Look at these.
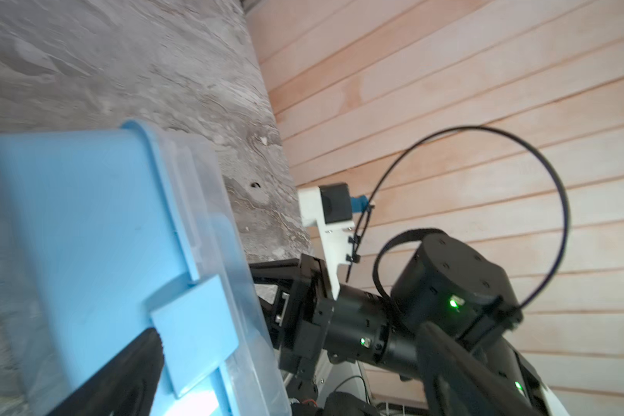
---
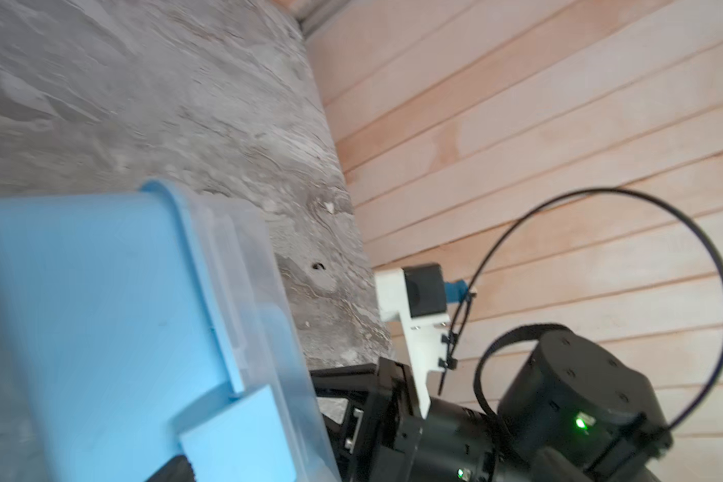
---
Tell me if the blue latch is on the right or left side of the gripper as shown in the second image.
left

